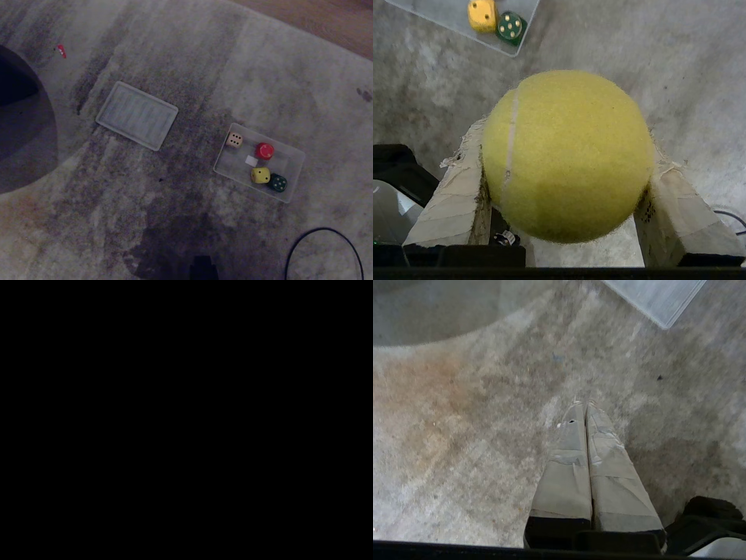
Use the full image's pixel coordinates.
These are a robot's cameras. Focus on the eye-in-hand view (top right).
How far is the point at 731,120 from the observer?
57.7 cm

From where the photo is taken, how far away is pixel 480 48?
1.687 ft

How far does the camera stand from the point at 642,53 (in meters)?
0.54

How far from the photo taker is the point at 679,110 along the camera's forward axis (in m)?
0.56

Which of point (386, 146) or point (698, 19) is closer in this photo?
point (386, 146)

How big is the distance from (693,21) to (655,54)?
0.10 meters

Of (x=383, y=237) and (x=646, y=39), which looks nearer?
(x=383, y=237)

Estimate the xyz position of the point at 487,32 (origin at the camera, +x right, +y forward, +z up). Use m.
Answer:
(-0.146, 0.494, 0.218)

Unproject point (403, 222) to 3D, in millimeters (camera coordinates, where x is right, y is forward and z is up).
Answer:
(-210, 314, -111)

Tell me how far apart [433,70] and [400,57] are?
7.7cm

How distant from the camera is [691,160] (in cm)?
58.5

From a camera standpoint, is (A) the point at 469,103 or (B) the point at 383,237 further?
(A) the point at 469,103

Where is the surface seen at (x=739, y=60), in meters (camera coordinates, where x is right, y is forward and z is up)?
(0.373, 0.553, 0.167)

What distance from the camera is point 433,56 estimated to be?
20.09 inches

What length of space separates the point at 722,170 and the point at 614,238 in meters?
0.29

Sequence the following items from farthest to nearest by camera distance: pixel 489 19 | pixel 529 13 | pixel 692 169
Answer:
pixel 692 169, pixel 529 13, pixel 489 19

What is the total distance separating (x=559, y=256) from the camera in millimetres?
614

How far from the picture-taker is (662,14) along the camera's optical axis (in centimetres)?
52.5

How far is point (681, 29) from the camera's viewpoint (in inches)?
20.96

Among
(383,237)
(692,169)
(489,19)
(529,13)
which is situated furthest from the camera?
(692,169)

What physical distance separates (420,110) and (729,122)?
0.68 m

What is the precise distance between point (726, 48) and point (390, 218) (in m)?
0.68

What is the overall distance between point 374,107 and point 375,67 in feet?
0.28
